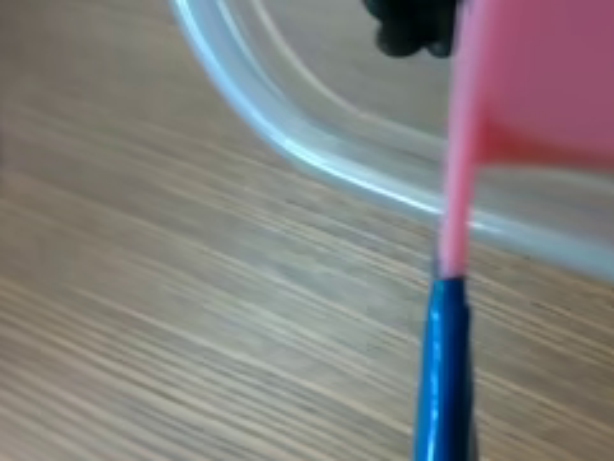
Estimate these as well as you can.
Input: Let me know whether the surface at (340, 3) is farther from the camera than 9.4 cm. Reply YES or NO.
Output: YES
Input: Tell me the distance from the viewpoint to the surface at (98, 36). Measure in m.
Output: 0.255 m
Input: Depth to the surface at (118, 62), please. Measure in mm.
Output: 254 mm
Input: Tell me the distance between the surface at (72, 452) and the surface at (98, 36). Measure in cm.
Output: 17.5 cm
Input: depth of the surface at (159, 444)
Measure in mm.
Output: 309 mm
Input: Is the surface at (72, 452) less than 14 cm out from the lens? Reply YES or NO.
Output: NO
